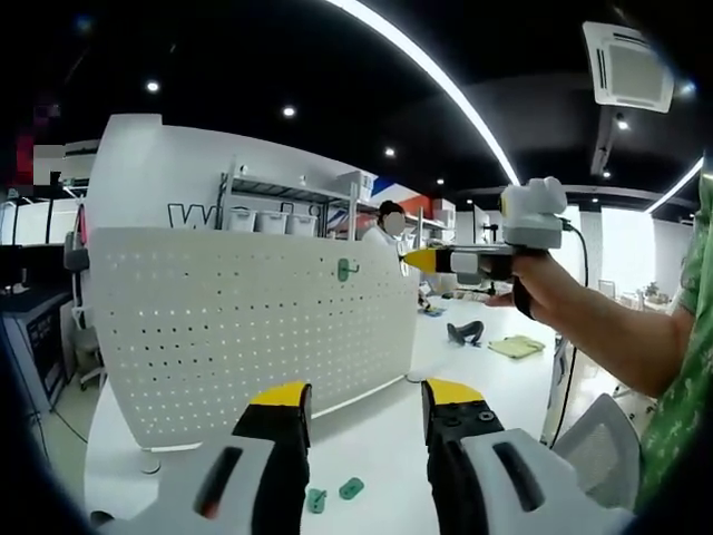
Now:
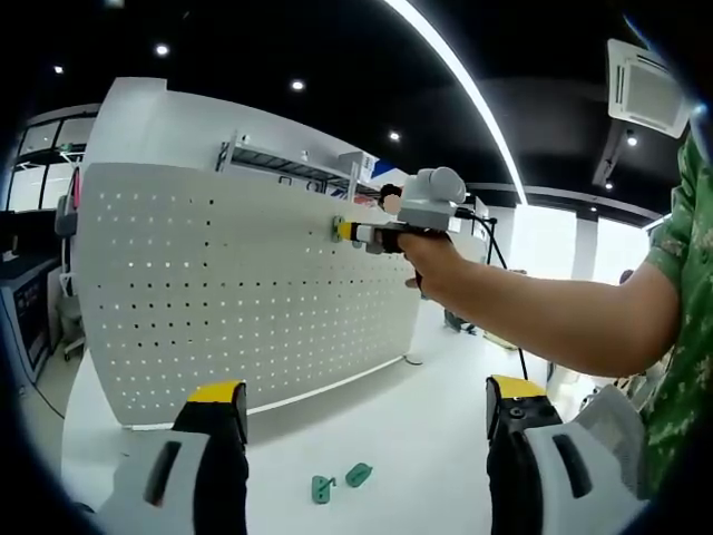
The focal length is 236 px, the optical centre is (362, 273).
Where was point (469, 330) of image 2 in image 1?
[474, 342]
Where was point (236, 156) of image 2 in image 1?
[236, 187]
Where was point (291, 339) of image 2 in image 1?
[299, 366]
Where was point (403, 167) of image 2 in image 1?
[403, 182]
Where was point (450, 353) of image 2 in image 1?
[452, 368]
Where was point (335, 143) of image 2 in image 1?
[333, 164]
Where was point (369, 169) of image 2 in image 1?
[368, 188]
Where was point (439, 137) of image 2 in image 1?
[433, 148]
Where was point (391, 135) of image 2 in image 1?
[386, 151]
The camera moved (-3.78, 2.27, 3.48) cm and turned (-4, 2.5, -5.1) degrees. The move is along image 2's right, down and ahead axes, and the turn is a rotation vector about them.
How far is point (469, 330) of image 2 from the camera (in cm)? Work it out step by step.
Same point in image 1: (474, 342)
Lens distortion: too large to triangulate
Estimated depth ≈ 92.1 cm
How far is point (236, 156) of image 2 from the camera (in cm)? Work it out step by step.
Same point in image 1: (236, 187)
Lens distortion: too large to triangulate
Estimated depth ≈ 193.3 cm
